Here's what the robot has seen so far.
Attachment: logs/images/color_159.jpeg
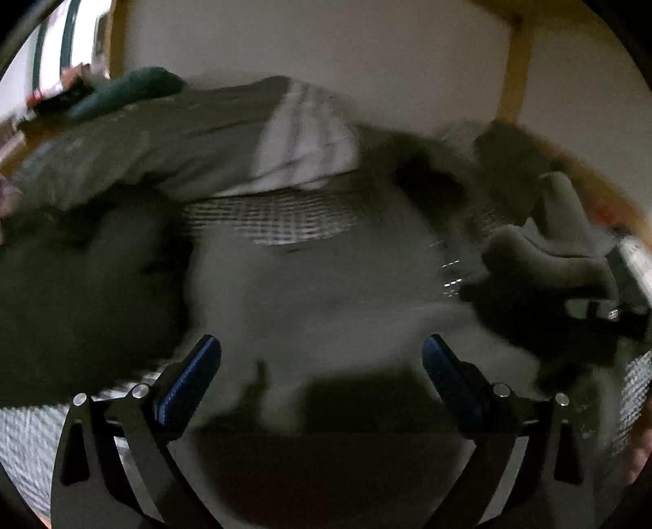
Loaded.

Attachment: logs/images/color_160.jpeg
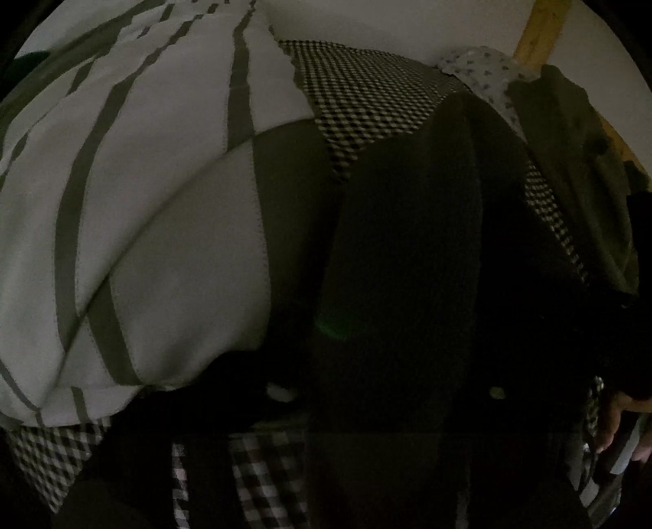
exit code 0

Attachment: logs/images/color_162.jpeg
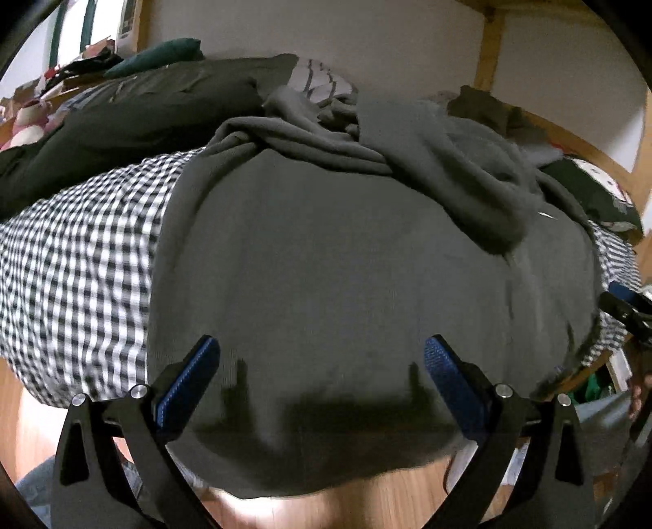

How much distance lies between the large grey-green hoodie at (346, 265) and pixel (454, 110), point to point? They're about 105.1 centimeters apart.
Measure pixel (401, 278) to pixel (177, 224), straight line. Straight line: 14.6 centimeters.
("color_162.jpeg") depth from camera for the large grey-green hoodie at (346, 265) Approximately 15.3 centimeters.
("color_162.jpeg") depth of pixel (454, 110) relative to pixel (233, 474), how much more by 69.2 centimeters
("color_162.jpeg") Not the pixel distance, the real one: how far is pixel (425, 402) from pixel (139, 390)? The distance is about 13.2 centimeters.
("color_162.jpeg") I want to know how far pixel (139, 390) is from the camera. Its depth is about 6.2 centimeters.
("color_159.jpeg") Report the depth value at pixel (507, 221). About 46.7 centimeters from the camera.
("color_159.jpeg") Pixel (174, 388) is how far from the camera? About 6.6 centimeters.
